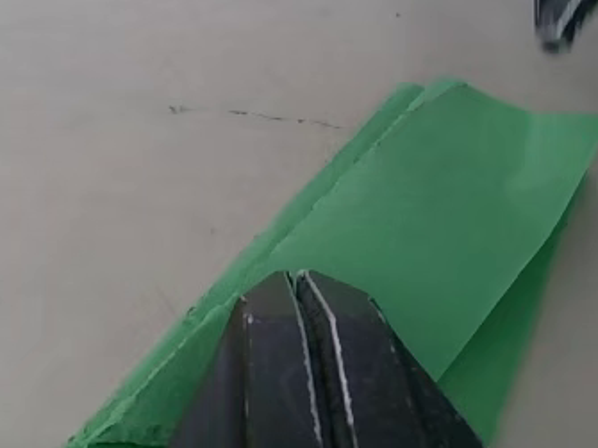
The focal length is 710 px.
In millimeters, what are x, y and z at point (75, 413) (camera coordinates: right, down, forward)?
(-31, 27, 96)

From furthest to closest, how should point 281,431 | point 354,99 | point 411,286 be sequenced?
point 354,99 > point 411,286 > point 281,431

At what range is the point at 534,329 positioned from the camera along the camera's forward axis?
11.7cm

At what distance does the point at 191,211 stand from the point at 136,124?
0.083 feet

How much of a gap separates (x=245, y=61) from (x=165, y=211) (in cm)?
4.8

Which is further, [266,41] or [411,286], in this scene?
[266,41]

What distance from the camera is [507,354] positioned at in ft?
0.370

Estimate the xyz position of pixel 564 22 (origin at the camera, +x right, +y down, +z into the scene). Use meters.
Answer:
(0.049, -0.038, 0.137)

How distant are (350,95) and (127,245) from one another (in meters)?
0.062

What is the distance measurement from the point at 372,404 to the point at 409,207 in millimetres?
60

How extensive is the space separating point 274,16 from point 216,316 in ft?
0.304

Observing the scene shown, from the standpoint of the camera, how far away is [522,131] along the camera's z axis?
0.465 ft

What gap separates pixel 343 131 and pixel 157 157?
3.9 cm

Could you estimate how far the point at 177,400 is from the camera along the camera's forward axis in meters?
0.087

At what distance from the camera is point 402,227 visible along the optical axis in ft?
0.387

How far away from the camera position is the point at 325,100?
0.151m

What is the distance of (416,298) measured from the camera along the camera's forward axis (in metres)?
0.109

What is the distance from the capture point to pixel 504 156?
0.135 m

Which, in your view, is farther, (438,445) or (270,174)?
(270,174)

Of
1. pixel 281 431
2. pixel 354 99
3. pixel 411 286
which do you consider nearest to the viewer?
pixel 281 431

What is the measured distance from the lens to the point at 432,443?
0.064m

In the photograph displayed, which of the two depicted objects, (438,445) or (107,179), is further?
(107,179)

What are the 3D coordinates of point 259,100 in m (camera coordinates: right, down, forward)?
(-0.008, -0.026, 0.148)
